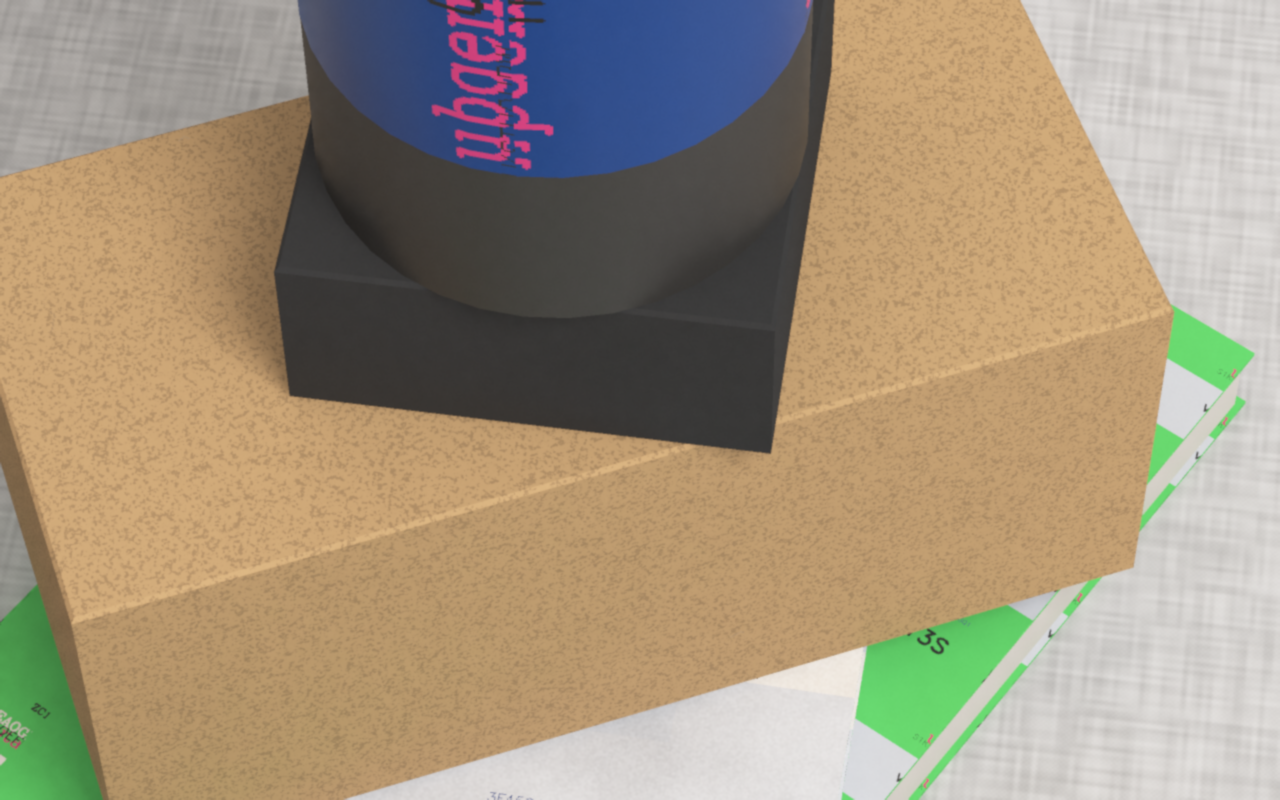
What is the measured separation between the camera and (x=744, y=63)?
0.730 metres

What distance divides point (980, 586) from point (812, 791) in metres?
0.053

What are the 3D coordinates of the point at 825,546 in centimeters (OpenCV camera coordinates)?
(3.5, 2.8, 84.3)

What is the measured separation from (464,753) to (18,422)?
11.6 centimetres

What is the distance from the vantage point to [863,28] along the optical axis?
0.853 m

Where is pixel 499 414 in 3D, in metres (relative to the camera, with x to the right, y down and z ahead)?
(-0.025, 0.003, 0.800)

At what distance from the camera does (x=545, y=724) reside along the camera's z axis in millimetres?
863

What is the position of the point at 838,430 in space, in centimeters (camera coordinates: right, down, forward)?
(3.6, 0.6, 81.1)

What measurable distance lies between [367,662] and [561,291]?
0.324ft

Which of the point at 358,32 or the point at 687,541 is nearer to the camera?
the point at 358,32

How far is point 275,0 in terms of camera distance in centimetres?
101.4

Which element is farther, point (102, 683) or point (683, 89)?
point (102, 683)

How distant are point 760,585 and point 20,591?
171 mm

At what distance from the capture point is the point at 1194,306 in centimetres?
96.5

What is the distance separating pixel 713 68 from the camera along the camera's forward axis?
724mm

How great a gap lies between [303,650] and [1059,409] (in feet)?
0.482

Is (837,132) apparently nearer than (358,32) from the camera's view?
No

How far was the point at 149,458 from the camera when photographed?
79.9cm

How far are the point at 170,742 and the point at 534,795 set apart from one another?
0.078 meters

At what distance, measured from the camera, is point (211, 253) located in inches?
32.44

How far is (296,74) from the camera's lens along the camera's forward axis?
3.289 ft
